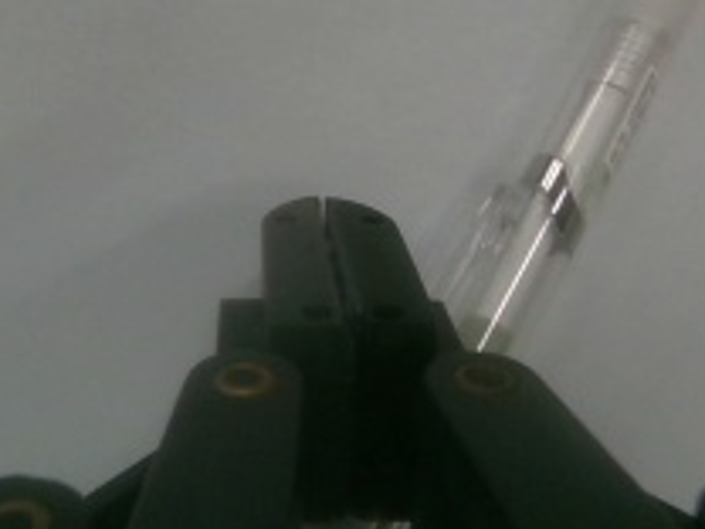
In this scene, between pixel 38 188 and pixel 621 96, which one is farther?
pixel 621 96

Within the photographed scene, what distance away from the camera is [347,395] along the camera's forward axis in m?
0.08

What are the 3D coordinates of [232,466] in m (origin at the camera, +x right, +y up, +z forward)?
(-0.010, -0.016, 0.060)

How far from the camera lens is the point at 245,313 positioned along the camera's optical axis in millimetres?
86

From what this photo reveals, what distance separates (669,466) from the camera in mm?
117

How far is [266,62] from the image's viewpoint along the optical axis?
12.4 centimetres

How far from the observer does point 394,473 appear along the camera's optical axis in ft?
0.27

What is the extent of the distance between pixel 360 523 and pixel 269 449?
0.03m

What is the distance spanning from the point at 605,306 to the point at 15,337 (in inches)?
3.59

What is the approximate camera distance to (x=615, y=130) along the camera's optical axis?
0.13 m

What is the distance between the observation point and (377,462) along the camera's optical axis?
8.1 centimetres

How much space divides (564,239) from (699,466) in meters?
0.04

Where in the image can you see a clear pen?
(601,133)

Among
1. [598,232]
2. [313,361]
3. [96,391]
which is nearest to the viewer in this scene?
[313,361]

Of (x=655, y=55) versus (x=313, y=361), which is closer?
(x=313, y=361)

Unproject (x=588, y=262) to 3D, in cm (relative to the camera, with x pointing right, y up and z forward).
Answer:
(3.7, 0.0, 12.4)

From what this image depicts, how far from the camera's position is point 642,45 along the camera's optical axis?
13.7 centimetres
